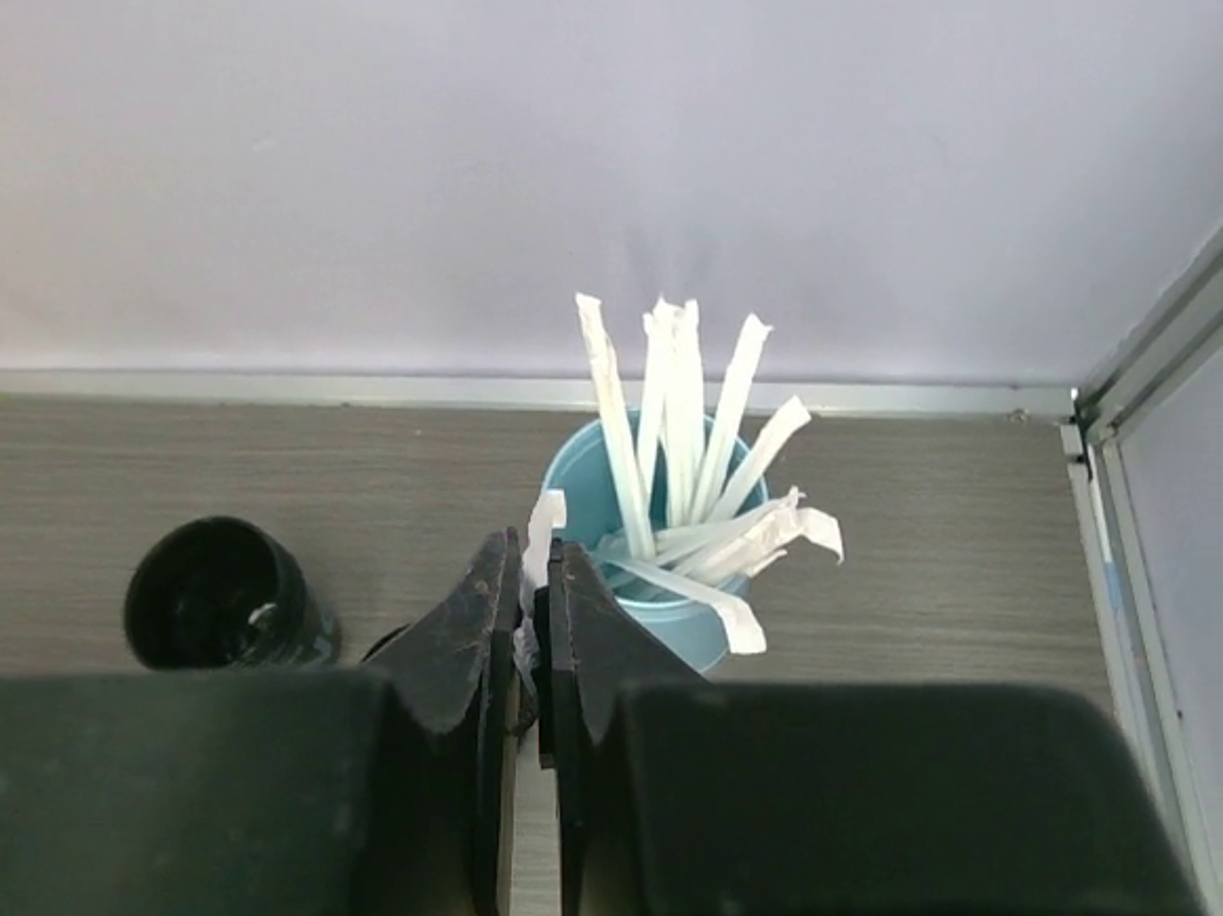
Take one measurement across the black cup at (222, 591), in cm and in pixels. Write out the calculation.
Actual span ≈ 9.4 cm
Endpoints: (127, 596), (308, 588)
Apparent span = sqrt((308 - 127)^2 + (596 - 588)^2) = 181 px
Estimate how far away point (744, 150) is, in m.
0.418
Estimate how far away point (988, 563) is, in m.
0.506
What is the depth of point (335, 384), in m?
0.638
